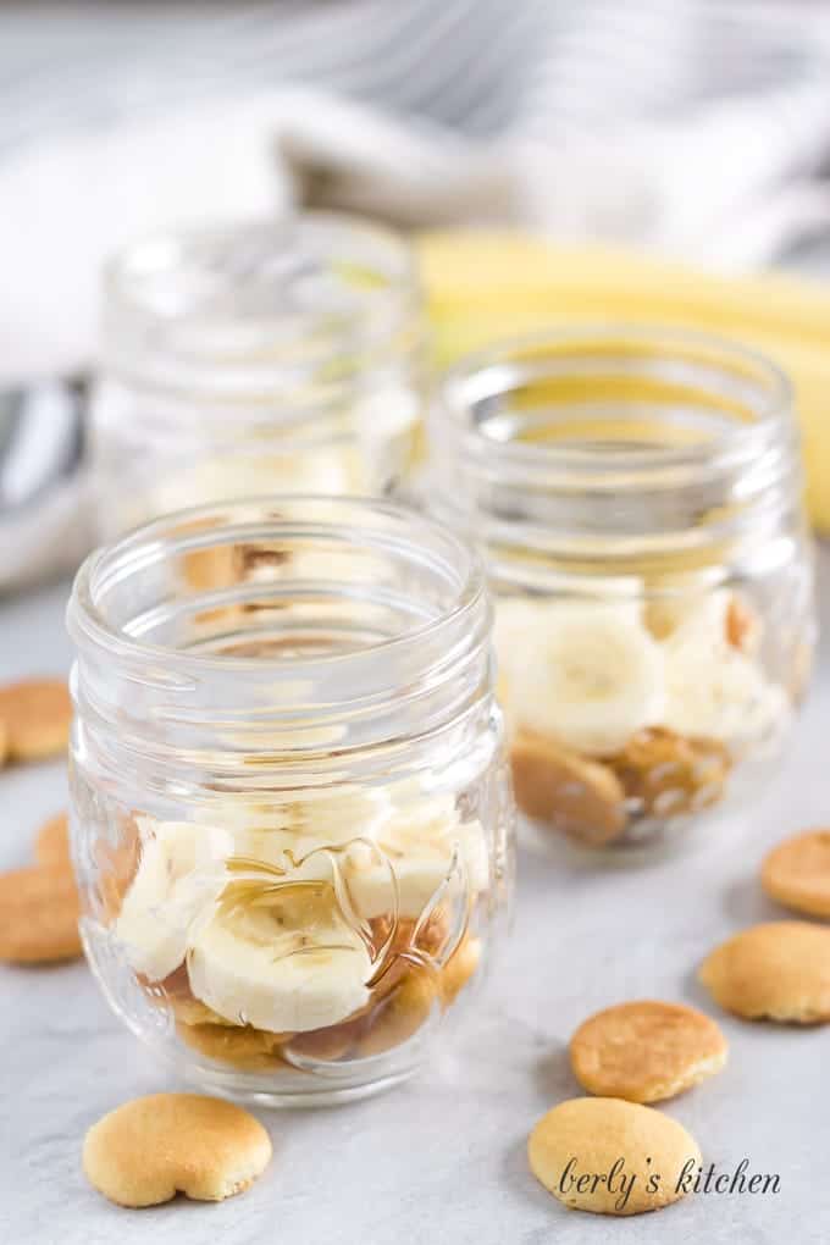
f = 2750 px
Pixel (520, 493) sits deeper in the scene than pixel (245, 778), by 9.0 cm.
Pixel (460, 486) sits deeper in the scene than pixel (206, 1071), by 7.7 cm.
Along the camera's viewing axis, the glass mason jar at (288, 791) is 47.6 cm out.
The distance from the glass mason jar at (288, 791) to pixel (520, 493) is 11.5 cm.
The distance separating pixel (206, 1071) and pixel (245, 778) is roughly 6.0 cm.
